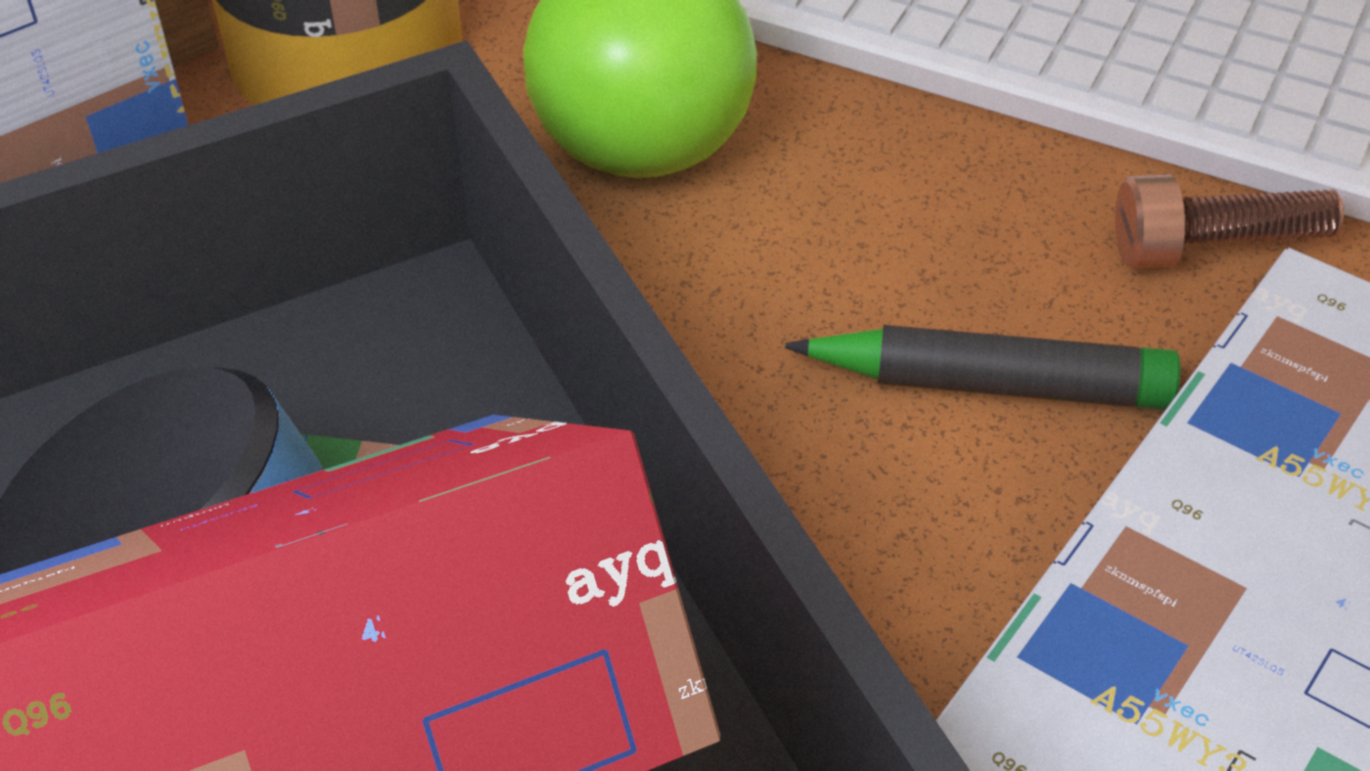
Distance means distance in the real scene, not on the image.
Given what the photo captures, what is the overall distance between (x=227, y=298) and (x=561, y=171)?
0.128 metres

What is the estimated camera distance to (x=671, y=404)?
47.9cm

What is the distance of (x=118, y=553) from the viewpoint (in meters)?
0.394

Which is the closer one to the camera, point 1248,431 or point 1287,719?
point 1287,719

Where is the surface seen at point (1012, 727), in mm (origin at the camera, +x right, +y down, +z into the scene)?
(85, 88, 478)

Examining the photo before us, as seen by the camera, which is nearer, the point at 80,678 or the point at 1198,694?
the point at 80,678

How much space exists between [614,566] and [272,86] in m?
0.360

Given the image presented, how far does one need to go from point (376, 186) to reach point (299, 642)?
0.277 metres

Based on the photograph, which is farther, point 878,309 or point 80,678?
point 878,309

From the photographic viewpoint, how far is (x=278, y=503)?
40.2 centimetres

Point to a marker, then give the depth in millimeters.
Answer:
(1004, 365), 566 millimeters

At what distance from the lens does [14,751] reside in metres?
0.322

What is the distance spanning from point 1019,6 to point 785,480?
0.232 meters

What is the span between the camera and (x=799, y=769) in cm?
48.7

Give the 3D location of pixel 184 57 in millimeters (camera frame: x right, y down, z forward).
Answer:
(-188, -123, 694)

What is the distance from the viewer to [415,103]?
1.889 feet

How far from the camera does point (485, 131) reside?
55.6cm

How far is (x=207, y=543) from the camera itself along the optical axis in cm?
37.1
